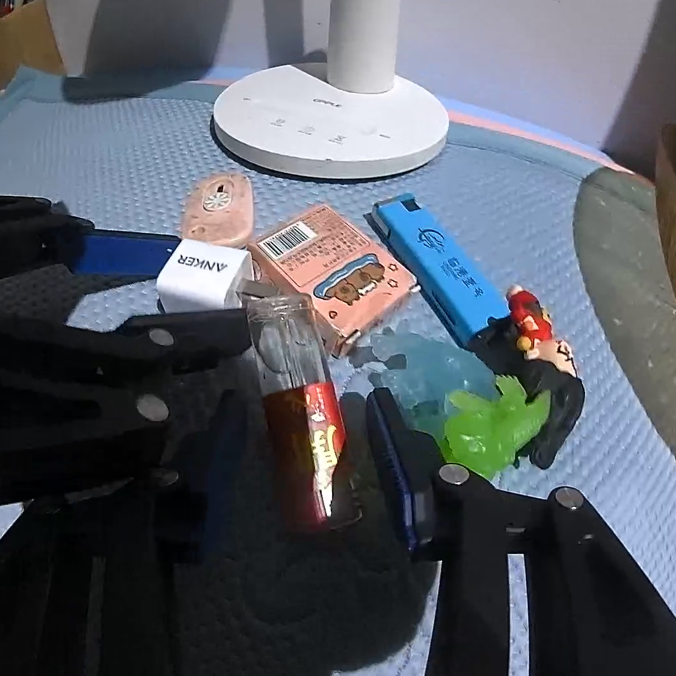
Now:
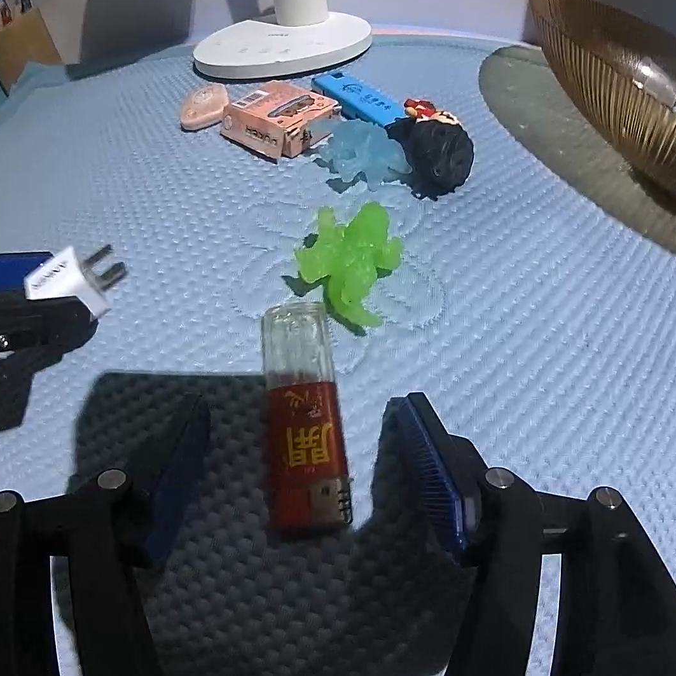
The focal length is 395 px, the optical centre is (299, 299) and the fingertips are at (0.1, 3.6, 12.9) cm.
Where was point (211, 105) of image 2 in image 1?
[227, 222]
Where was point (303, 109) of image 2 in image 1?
[368, 288]
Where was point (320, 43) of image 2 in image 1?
[384, 136]
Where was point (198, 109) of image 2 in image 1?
[207, 224]
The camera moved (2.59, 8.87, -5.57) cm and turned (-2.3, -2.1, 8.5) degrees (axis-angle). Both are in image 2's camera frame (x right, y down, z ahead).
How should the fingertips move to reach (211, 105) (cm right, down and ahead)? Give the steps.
Match in image 1: (227, 222)
Lens distortion: too large to triangulate
Depth by eye ≈ 22.9 cm
Right of the camera ≈ -5.7 cm
Down from the camera ≈ -12.6 cm
Offset = (right, down, depth) - fingertips = (-5.7, -12.6, 22.9) - (0.1, 3.6, 12.9) = (-5.8, -16.2, 10.0) cm
Between the fingers? no
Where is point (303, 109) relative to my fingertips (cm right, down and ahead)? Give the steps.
Match in image 1: (368, 288)
Lens distortion: too large to triangulate
Depth by eye ≈ 19.5 cm
Right of the camera ≈ 0.2 cm
Down from the camera ≈ -10.3 cm
Offset = (right, down, depth) - fingertips = (0.2, -10.3, 19.5) - (0.1, 3.6, 12.9) = (0.1, -13.9, 6.6) cm
Between the fingers? no
